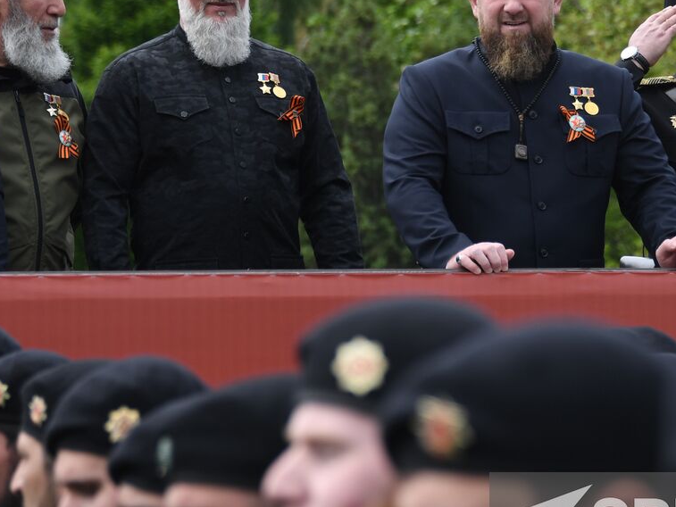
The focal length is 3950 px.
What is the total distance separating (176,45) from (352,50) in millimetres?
39506

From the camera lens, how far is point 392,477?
451 centimetres

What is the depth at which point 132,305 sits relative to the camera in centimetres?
1187

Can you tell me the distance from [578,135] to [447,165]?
1.57 feet

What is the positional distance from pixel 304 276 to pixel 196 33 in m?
2.91

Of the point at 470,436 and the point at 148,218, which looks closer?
the point at 470,436

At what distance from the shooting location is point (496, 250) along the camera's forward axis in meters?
12.0

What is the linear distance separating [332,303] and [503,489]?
7.90 m

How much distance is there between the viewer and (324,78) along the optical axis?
54423mm

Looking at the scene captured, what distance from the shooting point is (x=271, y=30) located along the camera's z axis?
64.2m

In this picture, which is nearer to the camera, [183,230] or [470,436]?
[470,436]

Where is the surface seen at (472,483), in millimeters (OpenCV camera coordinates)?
(139, 237, 4069)

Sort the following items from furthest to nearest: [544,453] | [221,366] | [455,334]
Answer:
[221,366] → [455,334] → [544,453]

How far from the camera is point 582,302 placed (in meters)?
12.0

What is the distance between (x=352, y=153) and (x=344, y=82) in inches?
59.1

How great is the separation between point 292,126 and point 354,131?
37.9 m

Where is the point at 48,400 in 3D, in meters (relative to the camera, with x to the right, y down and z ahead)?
(-0.53, 0.27, 7.19)

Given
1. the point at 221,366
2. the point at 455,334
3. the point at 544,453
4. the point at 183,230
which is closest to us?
the point at 544,453

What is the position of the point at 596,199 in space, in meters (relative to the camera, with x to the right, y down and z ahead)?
(0.90, -0.19, 13.68)

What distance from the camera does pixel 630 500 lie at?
4135 mm

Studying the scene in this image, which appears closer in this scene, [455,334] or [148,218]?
[455,334]

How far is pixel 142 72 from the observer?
47.1ft

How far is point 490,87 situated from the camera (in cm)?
1368
